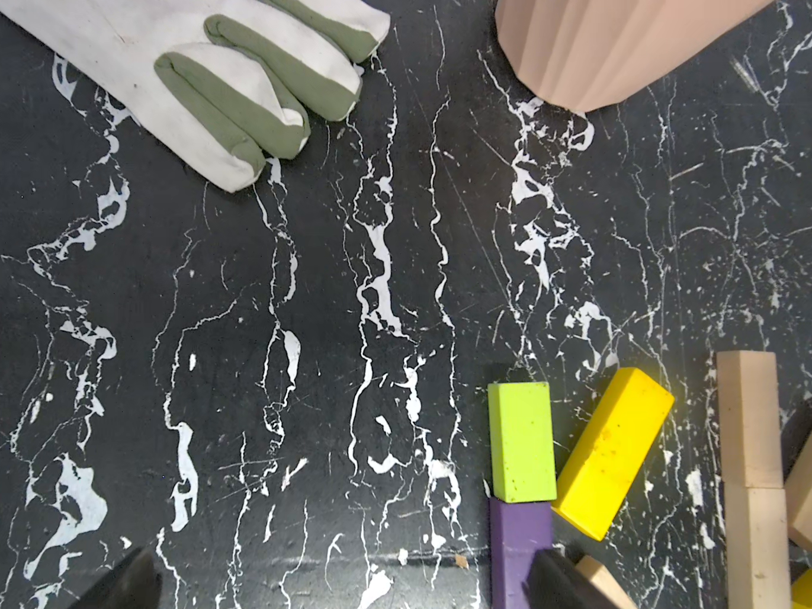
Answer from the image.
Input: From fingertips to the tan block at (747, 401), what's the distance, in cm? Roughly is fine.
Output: 28
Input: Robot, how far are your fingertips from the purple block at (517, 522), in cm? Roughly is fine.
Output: 15
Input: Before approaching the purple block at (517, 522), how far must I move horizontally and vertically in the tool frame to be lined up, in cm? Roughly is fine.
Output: 9 to the right, then 9 down
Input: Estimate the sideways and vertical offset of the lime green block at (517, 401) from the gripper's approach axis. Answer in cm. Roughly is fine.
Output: 9 to the right, then 4 down
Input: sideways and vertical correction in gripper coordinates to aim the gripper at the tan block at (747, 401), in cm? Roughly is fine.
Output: 24 to the right, then 4 down
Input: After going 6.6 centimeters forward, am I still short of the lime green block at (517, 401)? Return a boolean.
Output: True
